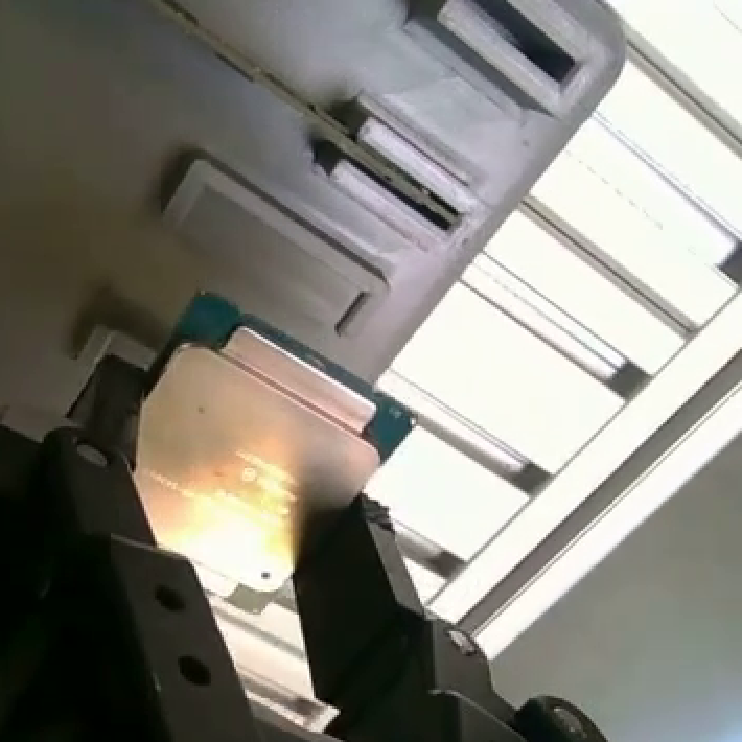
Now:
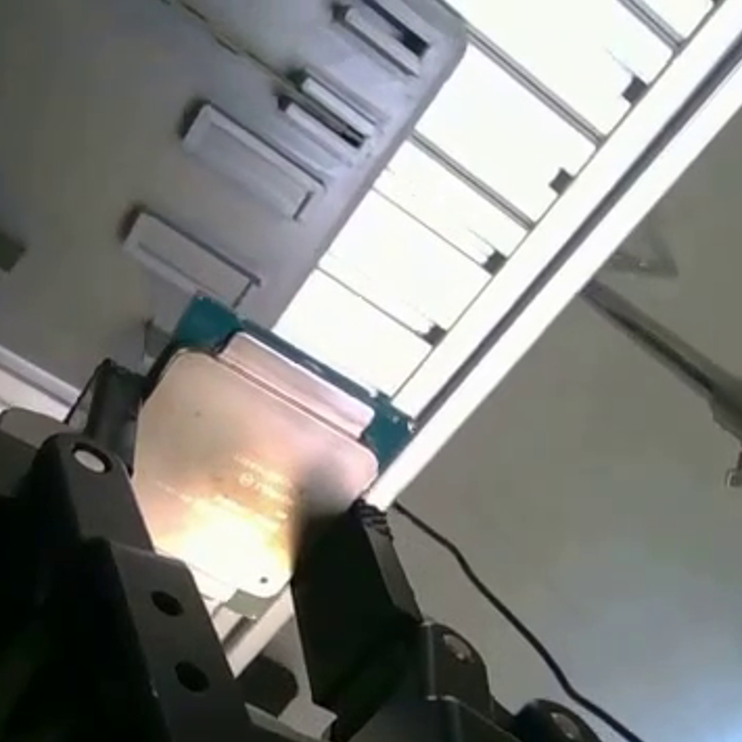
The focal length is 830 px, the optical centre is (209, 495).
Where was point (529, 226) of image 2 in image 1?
[690, 333]
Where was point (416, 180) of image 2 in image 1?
[531, 270]
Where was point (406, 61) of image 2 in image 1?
[534, 88]
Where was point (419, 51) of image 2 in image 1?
[560, 72]
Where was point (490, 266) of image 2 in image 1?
[624, 386]
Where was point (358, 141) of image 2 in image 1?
[446, 217]
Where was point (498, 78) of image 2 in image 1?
[670, 117]
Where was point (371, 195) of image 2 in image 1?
[456, 290]
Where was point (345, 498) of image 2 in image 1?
moved
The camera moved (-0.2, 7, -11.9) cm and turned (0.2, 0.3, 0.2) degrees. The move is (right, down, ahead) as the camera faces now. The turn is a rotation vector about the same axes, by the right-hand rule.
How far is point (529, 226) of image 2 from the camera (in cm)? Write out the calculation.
Match in image 1: (690, 333)
Lens distortion: small
Without the rotation = (690, 333) rotated by (-0.2, -0.3, -0.2) degrees = (683, 335)
Parallax in x = 683 - 529 = 154 px
Pixels from centre = 683 - 209 = 474 px
Depth = (focal length * move right - pixels from centre * move ahead) / parallax = (830 * (-0.2) - 474 * (-11.9)) / 154 = (-166 - (-5640.6)) / 154 = 5474.6 / 154 = 35.5 cm
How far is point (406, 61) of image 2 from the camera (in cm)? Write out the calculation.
Match in image 1: (534, 88)
Lens distortion: small
Without the rotation = (534, 88) rotated by (-0.2, -0.3, -0.2) degrees = (527, 91)
Parallax in x = 527 - 406 = 121 px
Pixels from centre = 527 - 209 = 318 px
Depth = (focal length * move right - pixels from centre * move ahead) / parallax = (830 * (-0.2) - 318 * (-11.9)) / 121 = (-166 - (-3784.2)) / 121 = 3618.2 / 121 = 29.9 cm
